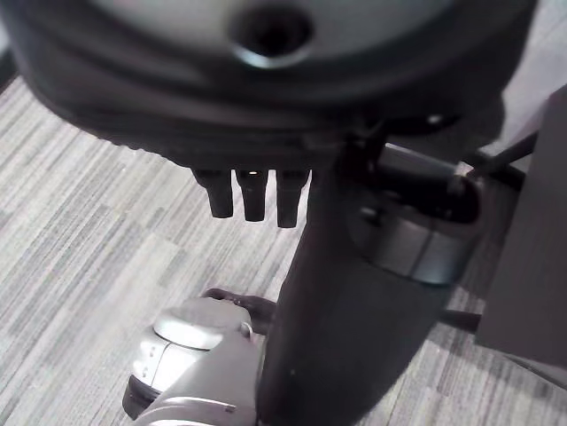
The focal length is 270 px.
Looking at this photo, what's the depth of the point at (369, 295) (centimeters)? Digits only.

6.6

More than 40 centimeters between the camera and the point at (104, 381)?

Yep

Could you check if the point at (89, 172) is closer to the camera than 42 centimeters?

Nope

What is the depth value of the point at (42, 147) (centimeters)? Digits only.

64.0

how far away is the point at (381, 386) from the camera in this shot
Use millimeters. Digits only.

96

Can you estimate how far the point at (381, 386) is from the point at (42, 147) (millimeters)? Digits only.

855

